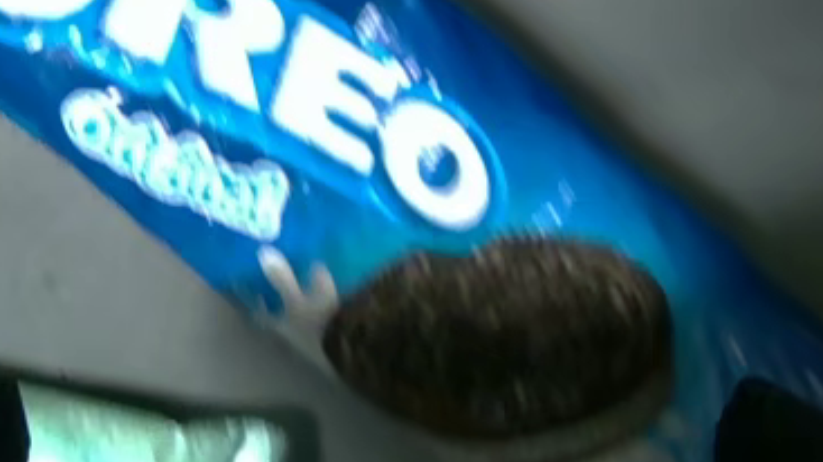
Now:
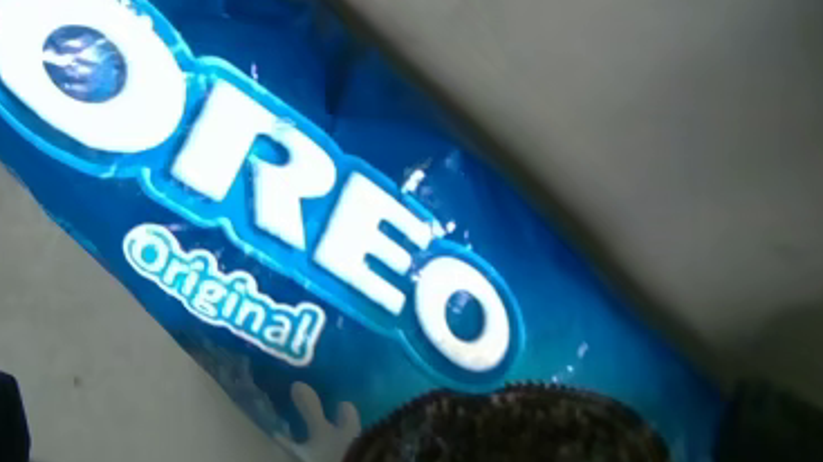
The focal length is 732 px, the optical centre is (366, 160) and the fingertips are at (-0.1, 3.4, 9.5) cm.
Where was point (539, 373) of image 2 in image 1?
[523, 224]
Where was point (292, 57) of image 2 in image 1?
out of view
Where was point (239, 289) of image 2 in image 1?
[193, 160]
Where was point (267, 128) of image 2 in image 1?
out of view
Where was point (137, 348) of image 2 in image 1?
[102, 239]
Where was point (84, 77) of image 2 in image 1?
out of view
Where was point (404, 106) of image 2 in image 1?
out of view
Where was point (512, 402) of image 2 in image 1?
[496, 257]
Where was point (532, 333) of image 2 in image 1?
[513, 182]
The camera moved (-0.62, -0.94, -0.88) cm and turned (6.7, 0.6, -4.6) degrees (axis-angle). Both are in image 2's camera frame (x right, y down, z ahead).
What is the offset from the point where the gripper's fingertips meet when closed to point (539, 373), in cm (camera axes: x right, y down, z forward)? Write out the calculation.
Match in image 1: (523, 224)
Lens distortion: small
Corrected for the turn = (523, 224) rotated by (-6.7, -0.6, 4.6) degrees = (509, 324)
Disparity in y = 324 - 373 = -49 px
Pixels from centre = 324 - 160 = 164 px
Depth = (focal length * move down - pixels from centre * move ahead) / disparity = (732 * (-0.94) - 164 * (-0.88)) / (-49) = (-688.08 - (-144.32)) / (-49) = -543.76 / (-49) = 11.1 cm
Right of the camera = (x - centre x) * depth / focal length = (539 - 366) * 11.1 / 732 = 2.6 cm
Down from the camera = (y - centre y) * depth / focal length = (373 - 160) * 11.1 / 732 = 3.2 cm
Offset = (right, down, depth) - fingertips = (2.6, 3.2, 11.1) - (-0.1, 3.4, 9.5) = (2.7, -0.2, 1.6) cm
Would closing now pinch that exact spot? maybe
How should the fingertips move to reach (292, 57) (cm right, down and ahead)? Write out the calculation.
Match in image 1: out of view, so can't triangulate
Depth by eye: about 10.3 cm
Right of the camera = (x - centre x) * depth / focal length = (292 - 366) * 10.3 / 732 = -1.0 cm
Down from the camera = (y - centre y) * depth / focal length = (57 - 160) * 10.3 / 732 = -1.4 cm
Offset = (right, down, depth) - fingertips = (-1.0, -1.4, 10.3) - (-0.1, 3.4, 9.5) = (-0.9, -4.8, 0.8) cm
Would closing now pinch that exact spot? no
